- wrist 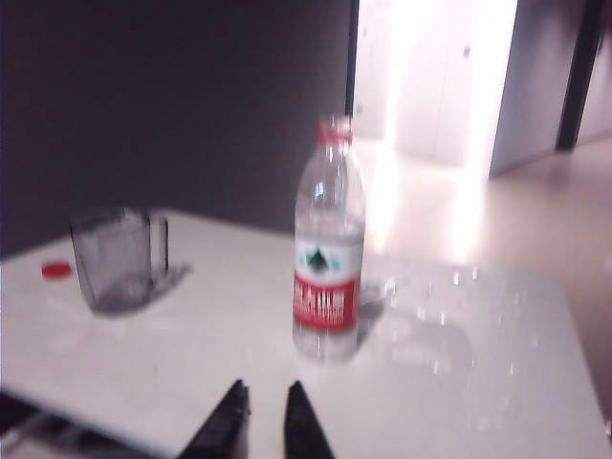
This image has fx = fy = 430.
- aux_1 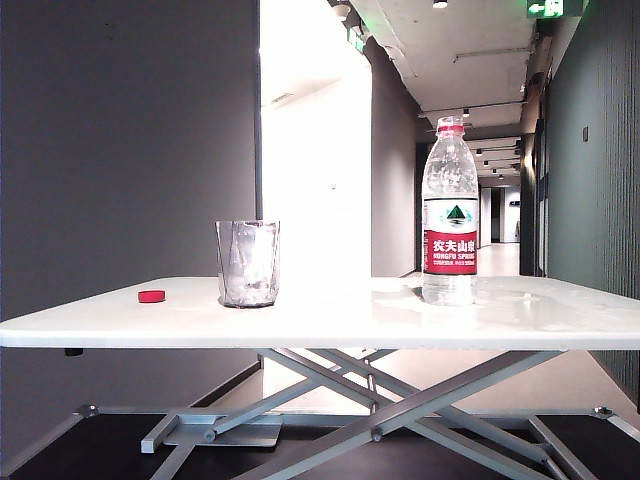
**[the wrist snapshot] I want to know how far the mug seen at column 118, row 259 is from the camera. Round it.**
Approx. 18 in

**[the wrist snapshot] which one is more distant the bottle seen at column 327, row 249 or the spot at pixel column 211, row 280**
The spot at pixel column 211, row 280

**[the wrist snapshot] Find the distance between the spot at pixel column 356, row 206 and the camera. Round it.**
Approx. 15 in

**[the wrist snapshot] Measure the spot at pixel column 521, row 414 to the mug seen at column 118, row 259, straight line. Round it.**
Approx. 16 in

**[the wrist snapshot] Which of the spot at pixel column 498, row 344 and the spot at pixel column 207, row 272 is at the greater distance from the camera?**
The spot at pixel column 207, row 272

